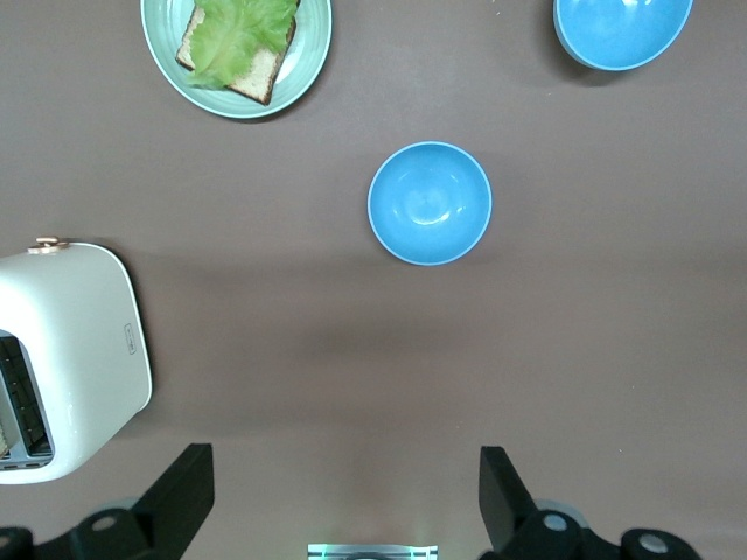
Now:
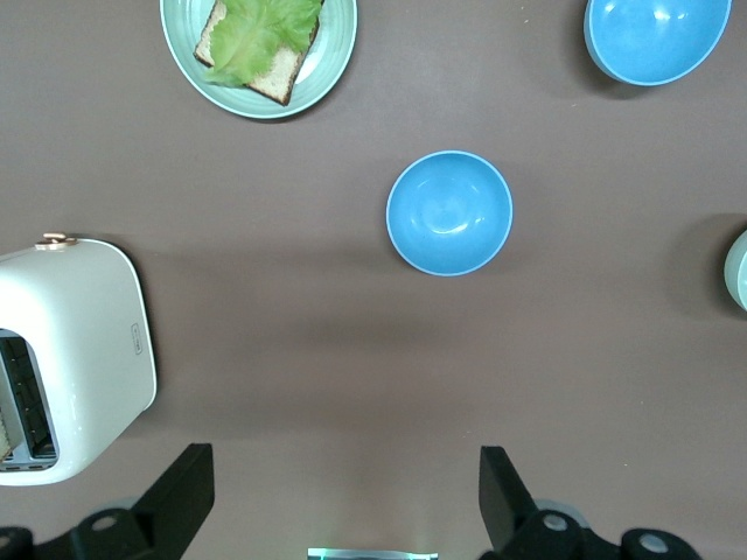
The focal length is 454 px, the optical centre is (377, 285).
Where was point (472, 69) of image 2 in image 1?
[447, 62]
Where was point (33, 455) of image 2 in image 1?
[29, 453]
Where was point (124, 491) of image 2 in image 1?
[123, 491]
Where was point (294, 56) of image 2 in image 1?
[273, 57]
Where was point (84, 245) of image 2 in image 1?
[76, 248]
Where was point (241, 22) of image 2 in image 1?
[219, 26]
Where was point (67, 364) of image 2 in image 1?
[59, 362]
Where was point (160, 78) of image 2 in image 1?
[144, 84]
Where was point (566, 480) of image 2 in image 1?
[562, 467]
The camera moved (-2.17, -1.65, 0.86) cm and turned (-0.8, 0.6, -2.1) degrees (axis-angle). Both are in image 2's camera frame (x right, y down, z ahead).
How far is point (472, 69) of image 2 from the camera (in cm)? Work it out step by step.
Match in image 1: (447, 62)
Lens distortion: small
Corrected for the turn = (447, 62) rotated by (0.8, -0.6, 2.1) degrees = (451, 57)
Disparity in x = 451 - 472 = -21 px
Pixels from centre = 451 - 377 = 74 px
Depth = (focal length × move right - pixels from centre × move ahead) / disparity = (454 × (-2.17) - 74 × 0.86) / (-21) = (-985.18 - 63.64) / (-21) = -1048.82 / (-21) = 49.9 cm
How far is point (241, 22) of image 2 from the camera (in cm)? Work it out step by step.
Match in image 1: (219, 26)
Lens distortion: small
Corrected for the turn = (219, 26) rotated by (0.8, -0.6, 2.1) degrees = (222, 11)
Disparity in x = 222 - 241 = -19 px
Pixels from centre = 222 - 377 = -155 px
Depth = (focal length × move right - pixels from centre × move ahead) / disparity = (454 × (-2.17) - (-155) × 0.86) / (-19) = (-985.18 - (-133.3)) / (-19) = -851.88 / (-19) = 44.8 cm
